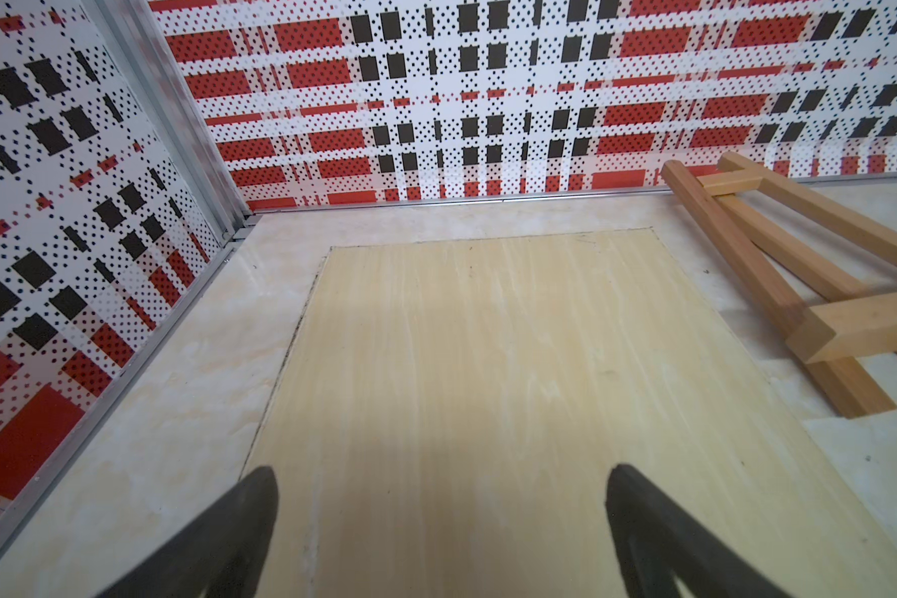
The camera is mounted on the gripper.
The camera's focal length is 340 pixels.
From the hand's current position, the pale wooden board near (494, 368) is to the right.
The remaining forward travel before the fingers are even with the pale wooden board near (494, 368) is 12.6 cm.
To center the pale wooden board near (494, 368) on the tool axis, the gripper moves 3.7 cm right and 6.2 cm down.
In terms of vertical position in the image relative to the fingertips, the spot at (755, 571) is further down.
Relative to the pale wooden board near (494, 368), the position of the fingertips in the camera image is lower.
